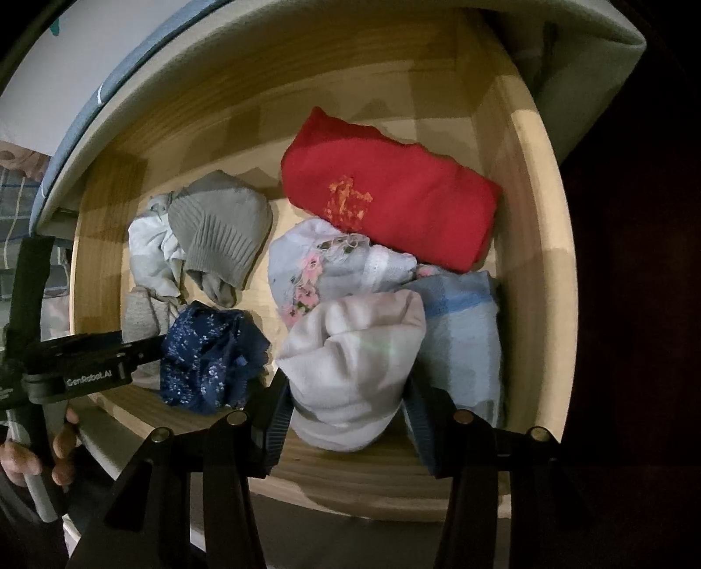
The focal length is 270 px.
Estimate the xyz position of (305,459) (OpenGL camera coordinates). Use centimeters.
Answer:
(-2.1, -8.8, -12.6)

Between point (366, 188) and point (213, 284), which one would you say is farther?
point (213, 284)

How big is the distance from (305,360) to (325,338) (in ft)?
0.040

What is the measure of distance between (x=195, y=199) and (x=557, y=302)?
0.715 ft

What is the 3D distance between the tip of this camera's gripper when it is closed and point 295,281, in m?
0.052

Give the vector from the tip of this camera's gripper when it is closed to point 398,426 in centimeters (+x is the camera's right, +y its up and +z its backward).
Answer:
(3.5, -4.9, -3.2)

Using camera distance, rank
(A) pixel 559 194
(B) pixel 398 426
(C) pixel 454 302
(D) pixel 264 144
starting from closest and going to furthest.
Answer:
(A) pixel 559 194, (C) pixel 454 302, (B) pixel 398 426, (D) pixel 264 144

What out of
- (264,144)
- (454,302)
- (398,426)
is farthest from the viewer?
(264,144)

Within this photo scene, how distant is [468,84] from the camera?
0.429 feet

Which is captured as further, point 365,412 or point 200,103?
point 200,103

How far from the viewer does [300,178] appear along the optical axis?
0.134 m

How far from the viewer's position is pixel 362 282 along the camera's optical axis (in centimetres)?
13.3

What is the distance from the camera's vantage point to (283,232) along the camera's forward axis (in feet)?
0.618

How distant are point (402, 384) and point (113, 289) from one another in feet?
1.139

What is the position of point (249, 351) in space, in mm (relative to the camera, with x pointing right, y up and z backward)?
(-63, -38, -175)

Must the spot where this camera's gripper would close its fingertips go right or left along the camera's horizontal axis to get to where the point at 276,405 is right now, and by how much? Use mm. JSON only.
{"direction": "left", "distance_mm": 24}

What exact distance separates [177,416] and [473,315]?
8.19 inches

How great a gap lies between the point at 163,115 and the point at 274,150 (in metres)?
0.151

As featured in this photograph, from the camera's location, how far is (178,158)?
235 millimetres

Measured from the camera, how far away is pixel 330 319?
0.105 metres

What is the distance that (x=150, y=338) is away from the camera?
0.177 metres

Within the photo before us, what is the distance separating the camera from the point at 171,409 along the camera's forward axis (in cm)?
17.2

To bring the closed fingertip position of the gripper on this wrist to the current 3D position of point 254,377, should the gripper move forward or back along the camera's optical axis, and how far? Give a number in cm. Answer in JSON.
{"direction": "forward", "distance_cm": 4.7}

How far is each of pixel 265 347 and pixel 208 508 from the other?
0.468 feet

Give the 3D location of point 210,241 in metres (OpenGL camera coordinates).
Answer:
(-0.091, 0.038, -0.167)

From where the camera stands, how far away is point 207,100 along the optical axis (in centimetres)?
18.9

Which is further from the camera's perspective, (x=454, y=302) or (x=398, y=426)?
(x=398, y=426)
